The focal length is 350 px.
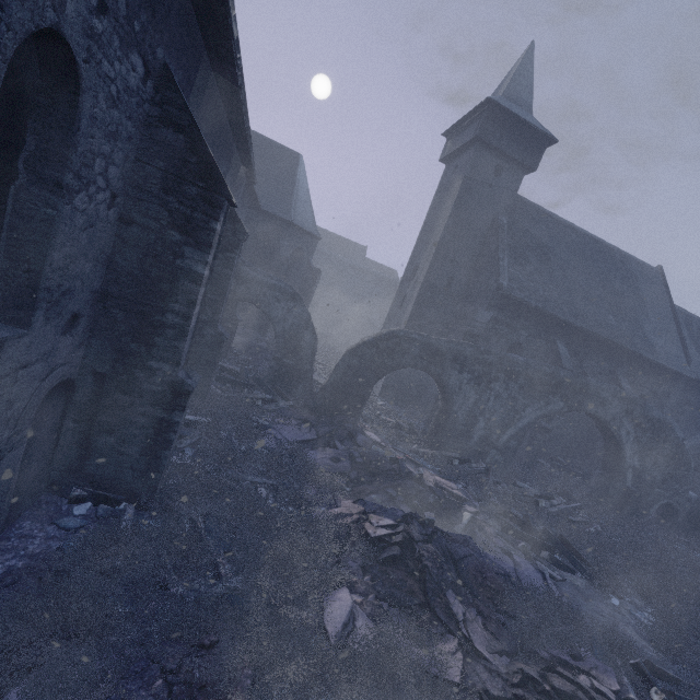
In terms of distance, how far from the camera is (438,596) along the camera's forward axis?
17.4ft

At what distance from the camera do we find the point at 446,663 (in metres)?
4.46

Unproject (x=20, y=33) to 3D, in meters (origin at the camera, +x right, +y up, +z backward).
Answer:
(-2.30, 2.21, -2.44)

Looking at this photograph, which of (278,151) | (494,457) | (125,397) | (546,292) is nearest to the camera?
(125,397)

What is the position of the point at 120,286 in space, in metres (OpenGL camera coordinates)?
(-3.18, 0.89, -4.86)

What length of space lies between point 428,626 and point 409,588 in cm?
55

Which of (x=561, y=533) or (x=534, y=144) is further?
(x=534, y=144)

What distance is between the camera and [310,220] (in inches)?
914

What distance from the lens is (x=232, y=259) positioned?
903 cm

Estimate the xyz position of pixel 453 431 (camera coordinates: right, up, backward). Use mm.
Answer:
(3708, -2923, -12555)

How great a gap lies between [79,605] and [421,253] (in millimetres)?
18793

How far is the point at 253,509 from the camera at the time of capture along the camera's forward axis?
20.1ft

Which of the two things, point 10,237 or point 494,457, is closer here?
point 10,237

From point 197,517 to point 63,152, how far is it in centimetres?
509

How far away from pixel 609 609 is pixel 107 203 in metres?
12.0

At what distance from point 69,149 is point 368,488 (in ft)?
25.5

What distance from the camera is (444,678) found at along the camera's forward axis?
4324mm

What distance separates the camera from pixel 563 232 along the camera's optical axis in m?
20.1

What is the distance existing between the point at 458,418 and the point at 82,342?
11.1 meters

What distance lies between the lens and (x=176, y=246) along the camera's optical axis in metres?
4.88

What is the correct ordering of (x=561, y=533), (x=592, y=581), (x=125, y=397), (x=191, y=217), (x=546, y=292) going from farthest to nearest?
(x=546, y=292), (x=561, y=533), (x=592, y=581), (x=125, y=397), (x=191, y=217)

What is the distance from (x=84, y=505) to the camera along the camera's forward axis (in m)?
5.22

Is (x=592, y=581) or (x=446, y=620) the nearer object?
(x=446, y=620)
